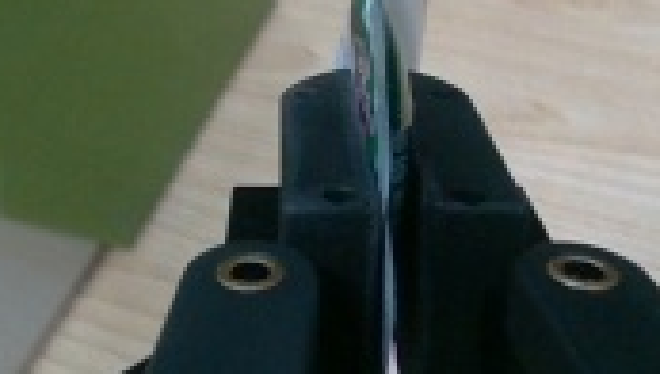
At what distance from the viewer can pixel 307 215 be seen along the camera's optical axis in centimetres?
7.9

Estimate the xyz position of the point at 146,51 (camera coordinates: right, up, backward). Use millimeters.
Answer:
(-53, 39, -236)

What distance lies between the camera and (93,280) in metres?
0.256

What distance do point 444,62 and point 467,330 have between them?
0.721 ft

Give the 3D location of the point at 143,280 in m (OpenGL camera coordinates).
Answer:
(-0.057, -0.028, -0.254)

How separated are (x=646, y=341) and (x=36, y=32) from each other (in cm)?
16.0

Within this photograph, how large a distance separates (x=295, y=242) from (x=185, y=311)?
0.015m

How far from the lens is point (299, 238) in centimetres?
8.0

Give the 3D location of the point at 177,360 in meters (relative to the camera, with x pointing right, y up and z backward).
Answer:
(-0.011, -0.013, -0.063)

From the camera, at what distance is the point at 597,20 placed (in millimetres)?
298

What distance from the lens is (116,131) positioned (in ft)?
0.757

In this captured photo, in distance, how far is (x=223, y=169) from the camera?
27.5 cm

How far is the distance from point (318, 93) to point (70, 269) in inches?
6.32

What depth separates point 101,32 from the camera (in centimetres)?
21.1

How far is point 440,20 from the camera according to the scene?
12.01 inches

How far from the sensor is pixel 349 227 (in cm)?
8.0

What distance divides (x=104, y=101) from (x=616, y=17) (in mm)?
184

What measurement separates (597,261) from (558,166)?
0.195 metres
